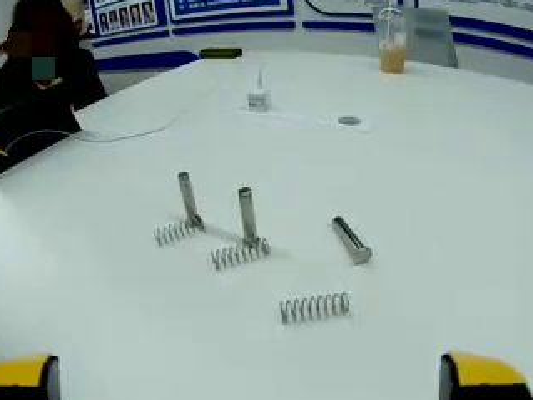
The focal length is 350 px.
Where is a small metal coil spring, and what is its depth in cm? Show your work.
Pixel: (306, 308)
Endpoints: (281, 313), (348, 303)
Span in pixels = sqrt((348 - 281)**2 + (313 - 303)**2) = 68 px
Real span ~ 5.1 cm
Depth = focal length * real span / span in pixels = 350 * 5.1 / 68 = 26.2 cm
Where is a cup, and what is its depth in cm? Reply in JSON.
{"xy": [391, 41], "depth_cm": 79.0}
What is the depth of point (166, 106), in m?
0.747
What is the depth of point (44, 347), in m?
0.237
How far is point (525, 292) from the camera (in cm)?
22.8
